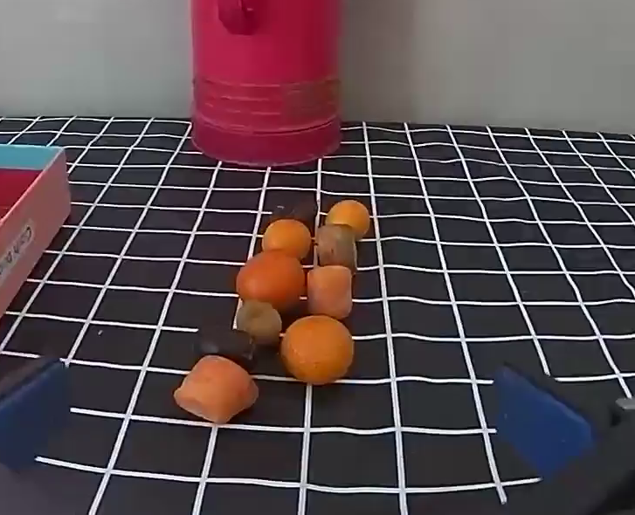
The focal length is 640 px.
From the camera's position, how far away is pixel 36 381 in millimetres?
109

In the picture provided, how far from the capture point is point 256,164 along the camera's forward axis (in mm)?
580

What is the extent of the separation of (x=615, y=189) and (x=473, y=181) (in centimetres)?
14.2

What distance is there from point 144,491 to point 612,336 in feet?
0.949

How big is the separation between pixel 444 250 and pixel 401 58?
29.0 centimetres

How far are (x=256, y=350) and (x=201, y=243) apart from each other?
0.497ft

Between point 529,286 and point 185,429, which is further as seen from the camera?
point 529,286

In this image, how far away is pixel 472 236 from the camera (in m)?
0.485

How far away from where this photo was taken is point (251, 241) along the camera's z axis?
46.9cm

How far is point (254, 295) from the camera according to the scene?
37.6cm

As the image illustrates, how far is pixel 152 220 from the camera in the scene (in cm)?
48.7

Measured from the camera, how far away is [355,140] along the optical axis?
639 millimetres

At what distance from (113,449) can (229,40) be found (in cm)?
36.6

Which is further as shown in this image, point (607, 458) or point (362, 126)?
point (362, 126)

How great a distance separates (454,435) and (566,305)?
0.487 ft

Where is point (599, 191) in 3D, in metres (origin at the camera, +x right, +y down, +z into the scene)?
(0.262, -0.057, 0.561)

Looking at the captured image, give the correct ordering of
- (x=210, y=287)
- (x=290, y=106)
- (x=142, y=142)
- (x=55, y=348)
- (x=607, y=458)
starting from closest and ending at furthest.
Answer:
1. (x=607, y=458)
2. (x=55, y=348)
3. (x=210, y=287)
4. (x=290, y=106)
5. (x=142, y=142)

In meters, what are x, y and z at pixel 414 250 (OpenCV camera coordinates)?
(0.070, -0.004, 0.464)

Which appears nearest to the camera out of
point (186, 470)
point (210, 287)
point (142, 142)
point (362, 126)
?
point (186, 470)

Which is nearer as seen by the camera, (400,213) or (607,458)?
(607,458)

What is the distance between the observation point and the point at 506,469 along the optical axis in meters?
0.291

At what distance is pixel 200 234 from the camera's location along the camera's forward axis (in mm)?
473

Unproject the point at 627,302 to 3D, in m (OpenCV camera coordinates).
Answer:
(0.214, 0.034, 0.412)
